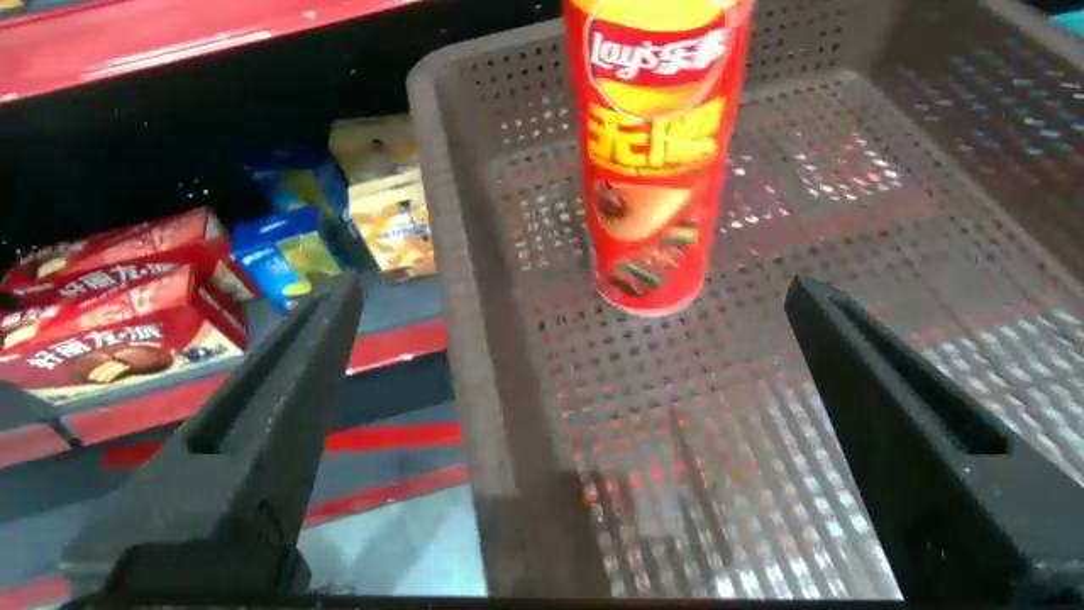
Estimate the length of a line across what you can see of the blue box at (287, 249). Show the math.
Real span ≈ 10.6 cm
Edge pixels: (252, 277), (326, 220)
Apparent span = √((326 - 252)² + (277 - 220)²) = 93 px
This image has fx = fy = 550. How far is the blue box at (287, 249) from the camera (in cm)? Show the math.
Depth = focal length × real span / apparent span = 550 × 10.6 / 93 = 62.7 cm
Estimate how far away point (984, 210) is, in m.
0.336
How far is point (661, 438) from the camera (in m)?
0.284
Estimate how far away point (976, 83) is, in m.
0.336
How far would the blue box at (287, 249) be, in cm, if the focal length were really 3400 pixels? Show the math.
Depth = focal length × real span / apparent span = 3400 × 10.6 / 93 = 387.5 cm
